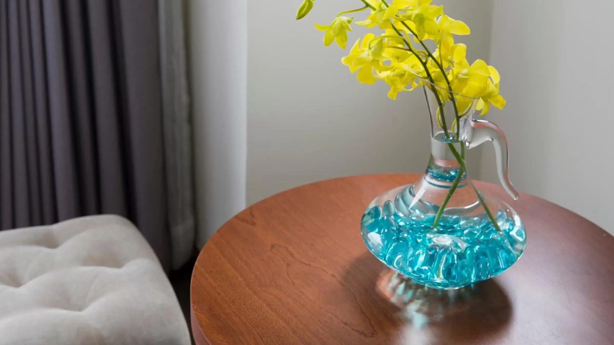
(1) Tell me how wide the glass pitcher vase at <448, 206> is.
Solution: ~0.18 m
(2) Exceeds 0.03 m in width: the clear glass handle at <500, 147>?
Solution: yep
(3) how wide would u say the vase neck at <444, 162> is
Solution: ~0.05 m
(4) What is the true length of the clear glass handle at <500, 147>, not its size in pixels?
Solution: ~0.11 m
